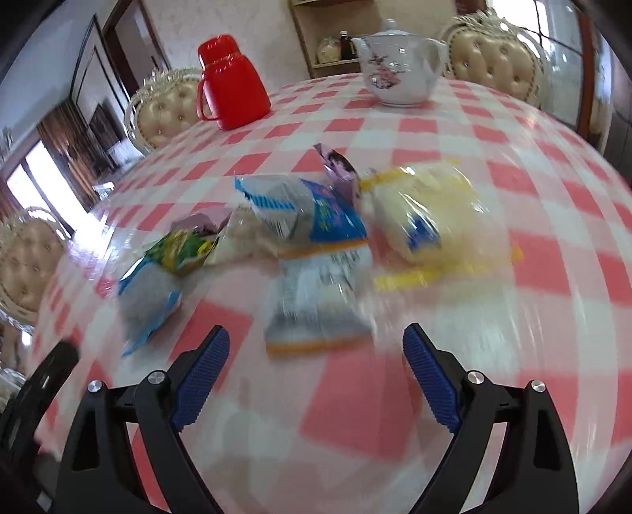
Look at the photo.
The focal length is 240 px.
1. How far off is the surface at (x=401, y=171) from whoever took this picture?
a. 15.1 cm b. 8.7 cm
a.
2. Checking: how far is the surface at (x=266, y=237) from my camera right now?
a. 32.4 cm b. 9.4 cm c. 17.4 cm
c.
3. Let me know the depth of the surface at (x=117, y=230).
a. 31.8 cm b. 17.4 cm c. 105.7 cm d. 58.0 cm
a.
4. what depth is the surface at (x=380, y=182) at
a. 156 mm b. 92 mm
a.
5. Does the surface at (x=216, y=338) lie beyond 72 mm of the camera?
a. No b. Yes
b.
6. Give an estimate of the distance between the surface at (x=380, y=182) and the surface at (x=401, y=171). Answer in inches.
0.7 in
